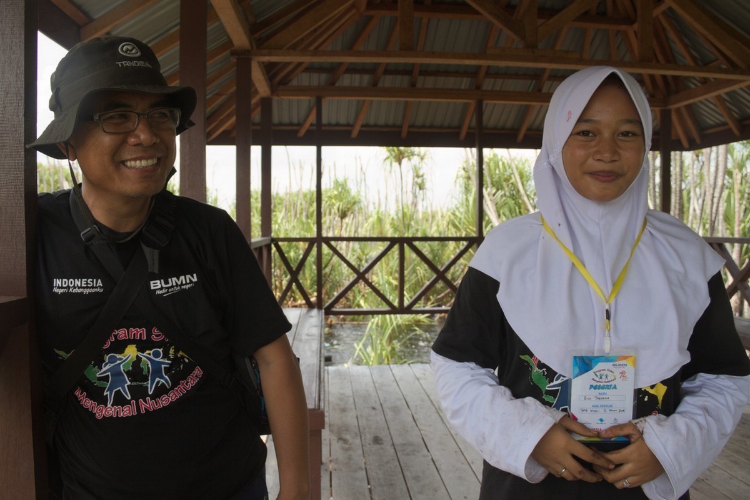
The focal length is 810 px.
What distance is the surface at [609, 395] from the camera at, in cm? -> 129.3 cm
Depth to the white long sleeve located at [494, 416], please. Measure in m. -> 1.303 m
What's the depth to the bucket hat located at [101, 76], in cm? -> 120.7 cm
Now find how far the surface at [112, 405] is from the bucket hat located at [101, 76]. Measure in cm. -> 49.3 cm
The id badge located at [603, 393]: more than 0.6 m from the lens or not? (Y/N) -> Y
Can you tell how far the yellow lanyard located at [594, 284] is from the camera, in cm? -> 133.7 cm
